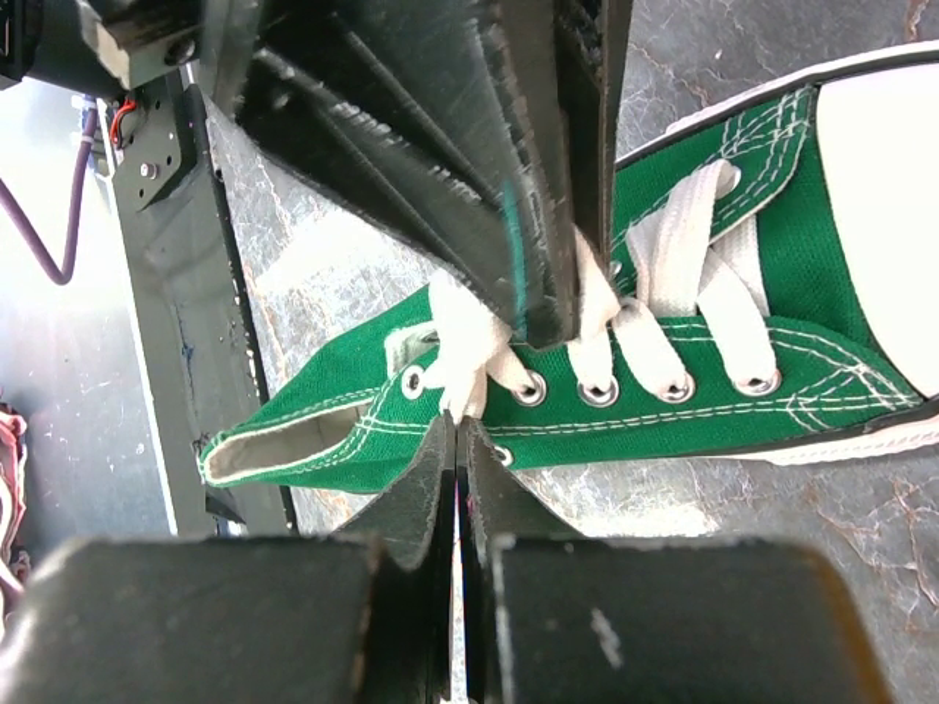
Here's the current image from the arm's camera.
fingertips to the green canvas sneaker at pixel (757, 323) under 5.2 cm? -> Nope
